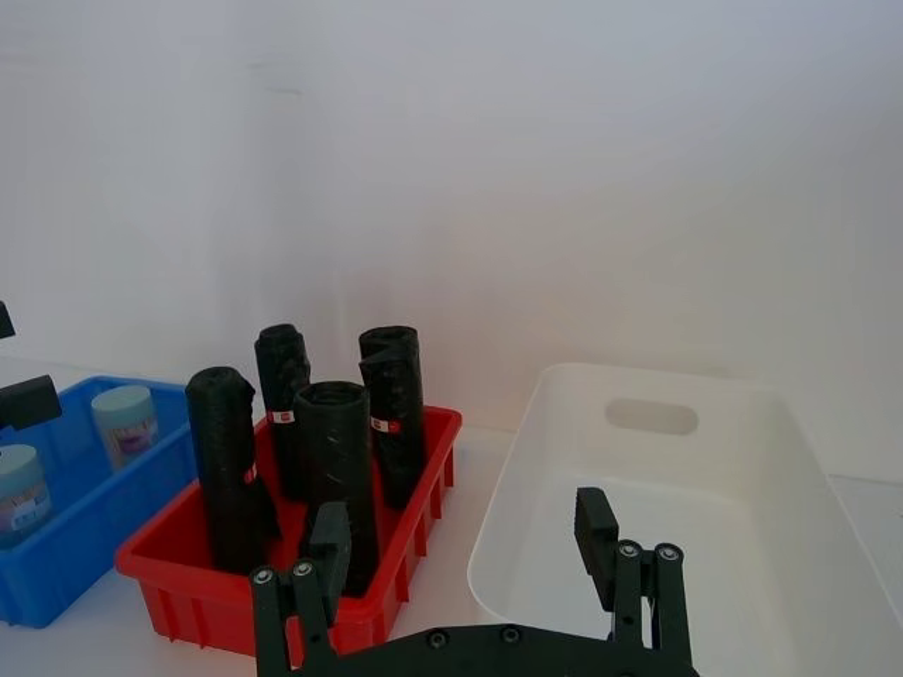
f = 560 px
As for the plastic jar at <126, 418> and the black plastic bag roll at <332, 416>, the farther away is the plastic jar.
